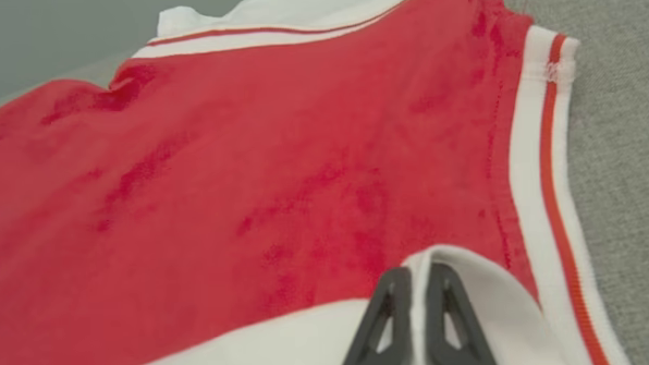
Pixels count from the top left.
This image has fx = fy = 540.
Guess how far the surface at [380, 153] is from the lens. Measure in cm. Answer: 16.2 cm
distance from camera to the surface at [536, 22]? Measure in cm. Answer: 19.9 cm
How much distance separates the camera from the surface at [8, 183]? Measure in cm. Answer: 23.4 cm
